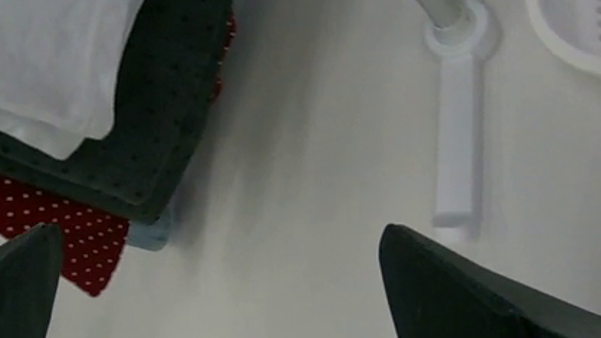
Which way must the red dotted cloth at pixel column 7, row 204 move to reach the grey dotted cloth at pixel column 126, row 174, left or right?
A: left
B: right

B

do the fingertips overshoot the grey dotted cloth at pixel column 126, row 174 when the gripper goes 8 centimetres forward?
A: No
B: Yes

A

